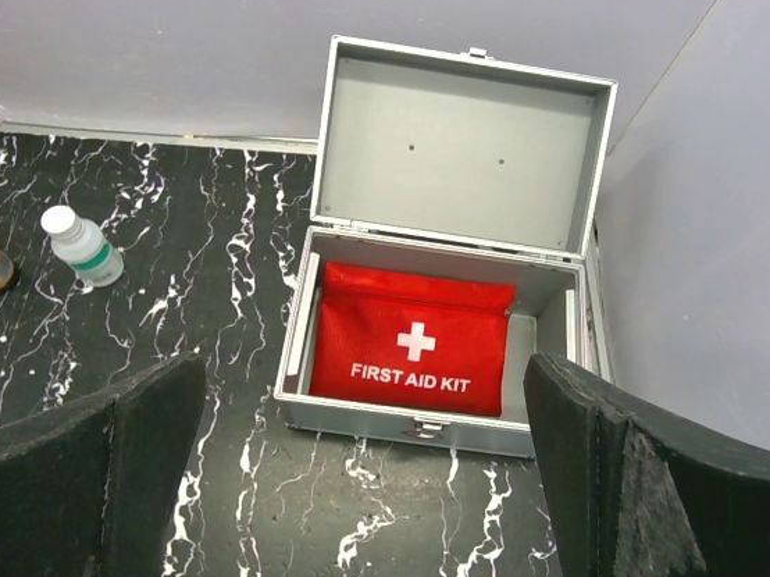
1. How much is the width of the white bottle (millimeters)? A rough figure will do.
~42 mm
2. how far away is the white bottle at (79, 245) from the red first-aid pouch at (403, 339)
Measure in millimeters. A rough figure will do.
~317 mm
3. What is the distance between the camera and the white bottle (millimeters)? A rough figure will do.
~508 mm
4. distance camera the grey metal case
Measure in millimeters. A rough figure will do.
~515 mm
